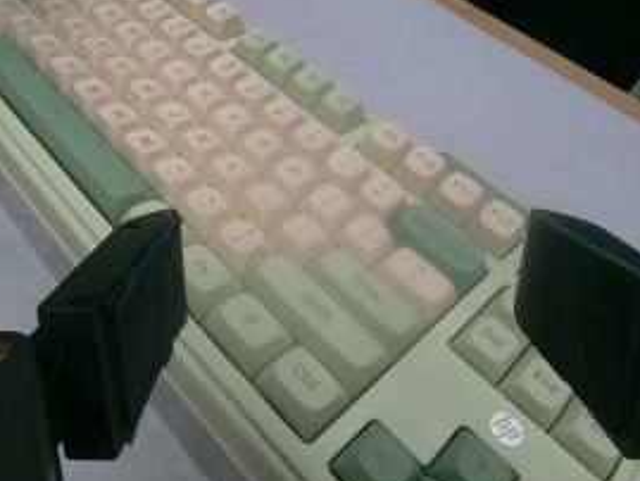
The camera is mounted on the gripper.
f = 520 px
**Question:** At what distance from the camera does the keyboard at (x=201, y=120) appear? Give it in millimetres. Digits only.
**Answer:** 214

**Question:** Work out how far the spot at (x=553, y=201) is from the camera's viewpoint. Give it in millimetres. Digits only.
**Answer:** 286

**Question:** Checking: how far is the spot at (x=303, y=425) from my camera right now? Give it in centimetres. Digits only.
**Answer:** 14.0

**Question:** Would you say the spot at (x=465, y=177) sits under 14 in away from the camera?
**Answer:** yes

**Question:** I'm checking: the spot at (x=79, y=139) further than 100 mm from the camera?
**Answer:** yes

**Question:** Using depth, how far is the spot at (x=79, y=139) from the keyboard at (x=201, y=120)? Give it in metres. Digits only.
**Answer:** 0.049

